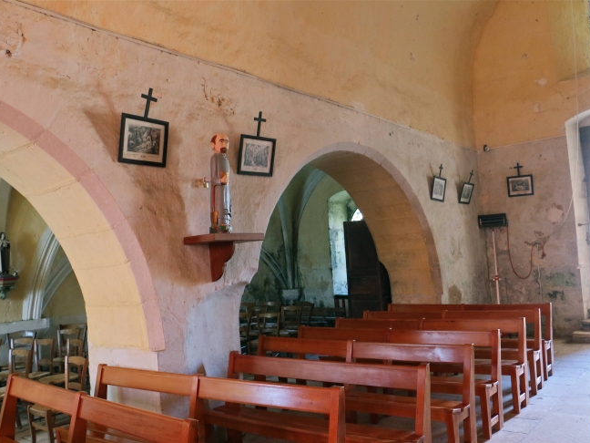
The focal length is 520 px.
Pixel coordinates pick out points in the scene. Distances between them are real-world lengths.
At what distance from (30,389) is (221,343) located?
154 cm

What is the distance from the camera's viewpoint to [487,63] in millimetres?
8896

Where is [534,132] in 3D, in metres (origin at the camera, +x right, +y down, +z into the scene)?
(3.94, -1.46, 8.52)

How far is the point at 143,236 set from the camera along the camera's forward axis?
3.79 metres

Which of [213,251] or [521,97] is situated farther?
[521,97]

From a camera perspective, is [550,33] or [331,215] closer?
[550,33]

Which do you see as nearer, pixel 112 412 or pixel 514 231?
pixel 112 412

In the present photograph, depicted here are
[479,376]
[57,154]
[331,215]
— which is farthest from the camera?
[331,215]

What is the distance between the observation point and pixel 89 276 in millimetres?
4041

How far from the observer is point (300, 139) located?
5.23 m

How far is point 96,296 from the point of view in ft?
13.3

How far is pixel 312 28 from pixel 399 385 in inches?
161

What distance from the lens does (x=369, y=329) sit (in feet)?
14.4

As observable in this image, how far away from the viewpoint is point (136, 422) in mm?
2368

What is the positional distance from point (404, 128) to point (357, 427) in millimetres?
4840

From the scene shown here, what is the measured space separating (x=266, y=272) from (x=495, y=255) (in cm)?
469

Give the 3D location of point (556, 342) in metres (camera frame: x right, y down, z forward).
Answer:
(3.94, 1.81, 7.79)

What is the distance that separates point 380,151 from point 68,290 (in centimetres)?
581

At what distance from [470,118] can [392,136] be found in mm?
2870

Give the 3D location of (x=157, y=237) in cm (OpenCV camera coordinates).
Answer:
(-101, 12, 387)

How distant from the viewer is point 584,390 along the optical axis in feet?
15.6

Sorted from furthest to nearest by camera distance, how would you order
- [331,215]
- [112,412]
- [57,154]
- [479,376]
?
1. [331,215]
2. [479,376]
3. [57,154]
4. [112,412]

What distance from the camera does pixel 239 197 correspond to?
15.0ft
